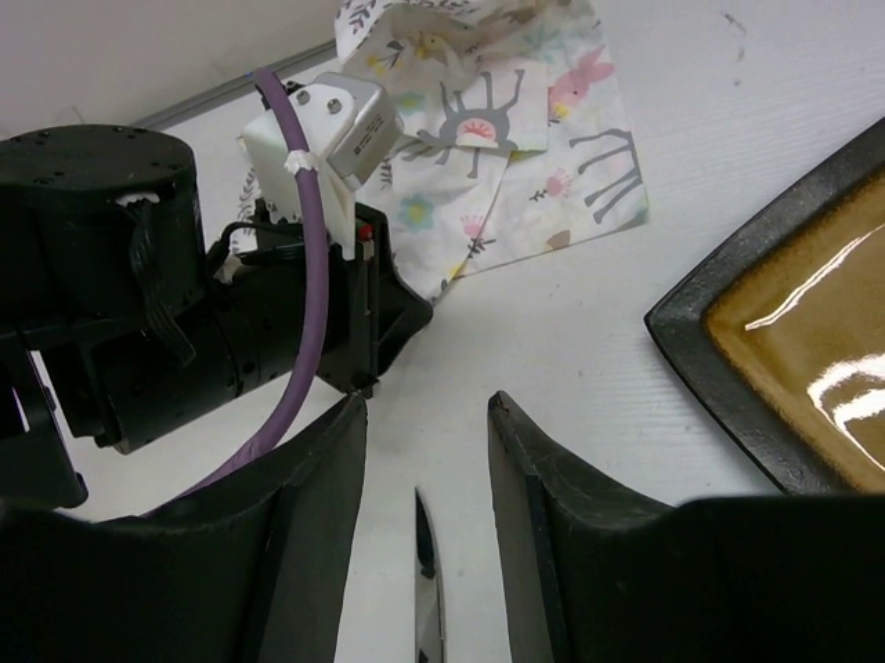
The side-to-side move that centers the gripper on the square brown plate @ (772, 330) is 16.6 centimetres right.
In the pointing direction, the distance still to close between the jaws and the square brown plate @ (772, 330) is 9.0 centimetres.
